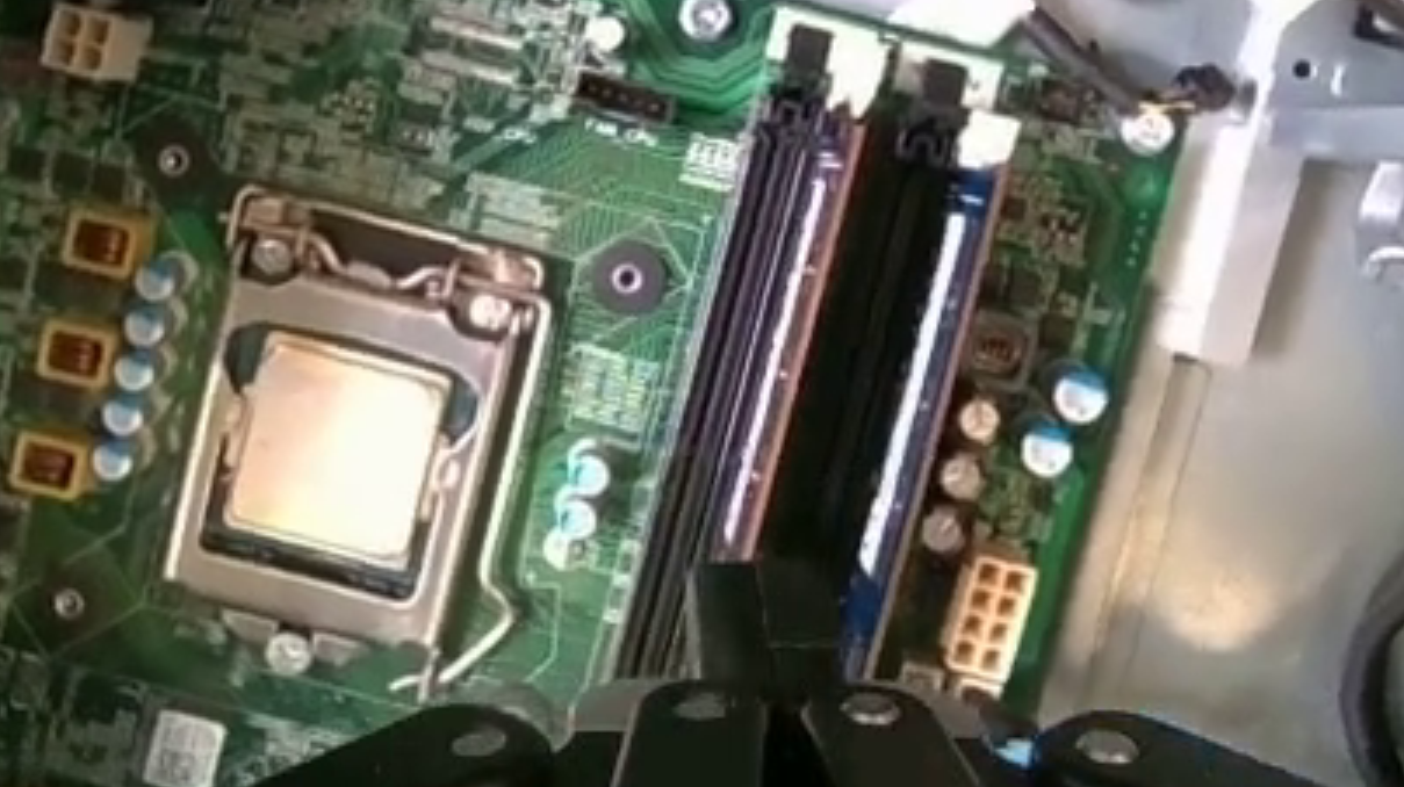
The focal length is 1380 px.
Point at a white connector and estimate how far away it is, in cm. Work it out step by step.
Location: (92, 40)
Edges: (47, 34), (142, 55)
Span in the image = √((142 − 47)² + (55 − 34)²) = 97 px
True span ≈ 1.4 cm
Distance from the camera = focal length × true span / span in the image = 1380 × 1.4 / 97 = 19.9 cm
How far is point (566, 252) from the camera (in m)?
0.221
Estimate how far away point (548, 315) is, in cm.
21.8
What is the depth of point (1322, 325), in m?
0.238
